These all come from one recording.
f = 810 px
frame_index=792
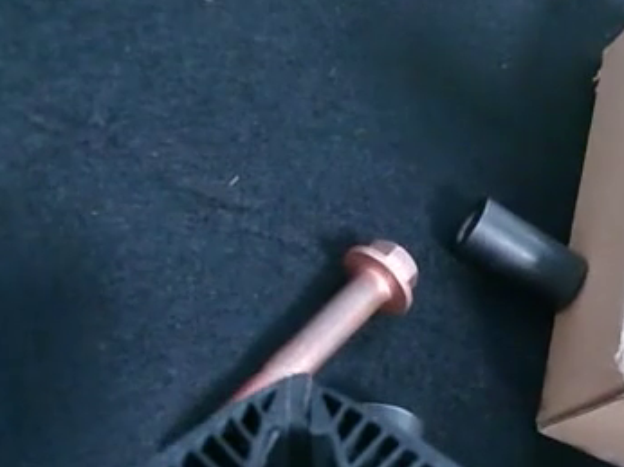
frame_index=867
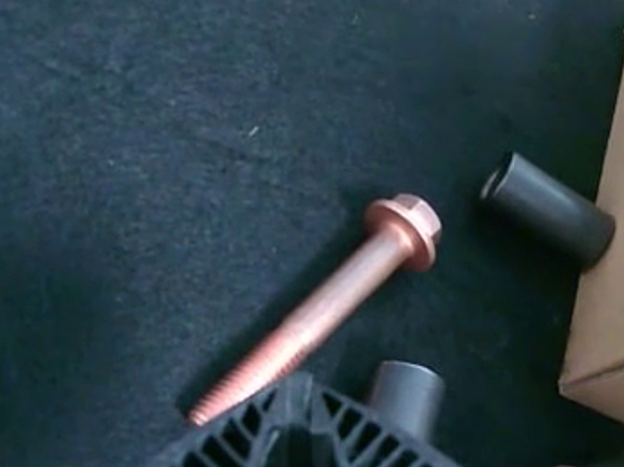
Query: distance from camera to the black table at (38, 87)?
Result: 7.8 inches.
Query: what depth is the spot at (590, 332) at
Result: 8.1 inches.
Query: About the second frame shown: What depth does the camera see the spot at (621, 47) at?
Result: 10.8 inches.
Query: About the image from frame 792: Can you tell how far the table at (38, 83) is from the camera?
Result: 8.4 inches.
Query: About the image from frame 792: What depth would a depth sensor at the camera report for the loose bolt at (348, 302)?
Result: 7.9 inches.
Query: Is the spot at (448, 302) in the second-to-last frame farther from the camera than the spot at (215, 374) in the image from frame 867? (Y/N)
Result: Y.
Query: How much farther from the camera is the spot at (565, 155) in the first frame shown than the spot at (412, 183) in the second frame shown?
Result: 1.6 inches.
